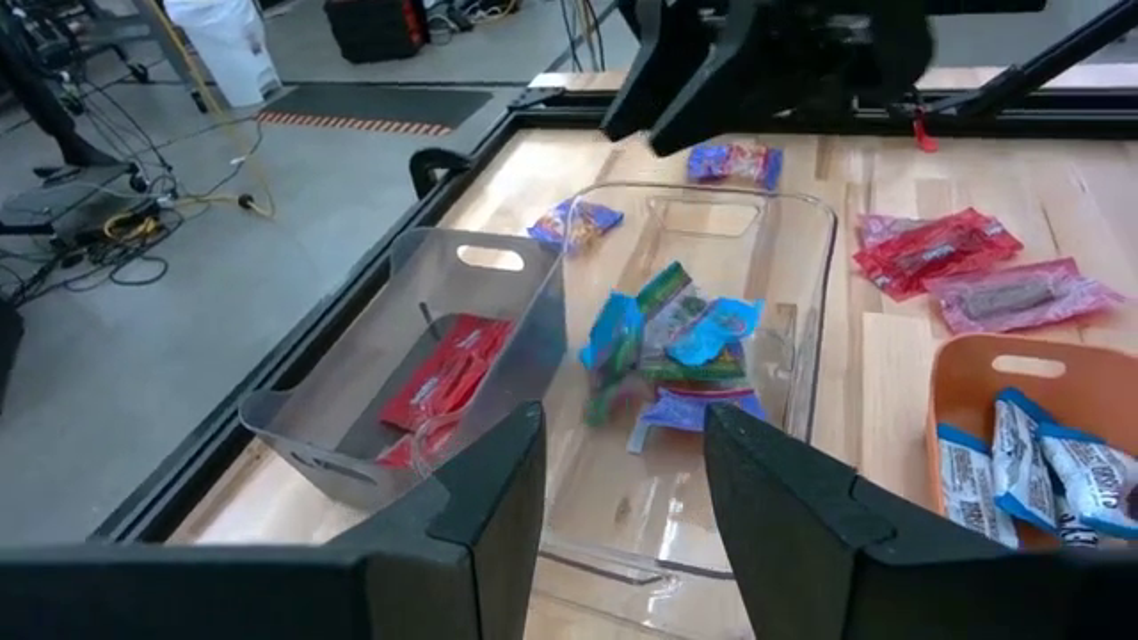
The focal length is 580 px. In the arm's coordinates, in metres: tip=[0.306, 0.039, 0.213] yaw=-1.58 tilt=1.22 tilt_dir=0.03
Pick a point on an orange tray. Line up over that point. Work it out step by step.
Orange tray: at (1076, 379)
Where the gripper would land: below the image
Error right in the image ≈ 0.243 m
Error up in the image ≈ 0.146 m
Image right, in the arm's axes = (cos(yaw), sin(yaw)) = (cos(-1.58), sin(-1.58)) = (-0.009, -1.000)
Image up, in the arm's axes = (-sin(yaw), cos(yaw)) = (1.000, -0.009)
Move = error right × image right + error up × image up = 0.243 × (-0.009, -1.000) + 0.146 × (1.000, -0.009) = (0.144, -0.244) m
Goal = tip + move = (0.306, 0.039) + (0.144, -0.244) = (0.450, -0.205) m
Distance to move = √(0.144² + (-0.244)²) = 0.283 m
Already lined up (within 0.02 m)? 0.283 ≥ 0.02, so no
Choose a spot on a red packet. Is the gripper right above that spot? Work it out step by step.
Red packet: at (957, 246)
Where the gripper would land: below the image
Error right in the image ≈ 0.264 m
Error up in the image ≈ 0.305 m
Image right, in the arm's axes = (cos(yaw), sin(yaw)) = (cos(-1.58), sin(-1.58)) = (-0.009, -1.000)
Image up, in the arm's axes = (-sin(yaw), cos(yaw)) = (1.000, -0.009)
Move = error right × image right + error up × image up = 0.264 × (-0.009, -1.000) + 0.305 × (1.000, -0.009) = (0.303, -0.267) m
Goal = tip + move = (0.306, 0.039) + (0.303, -0.267) = (0.609, -0.228) m
Distance to move = √(0.303² + (-0.267)²) = 0.404 m
Lined up (within 0.02 m)? 0.404 ≥ 0.02, so no
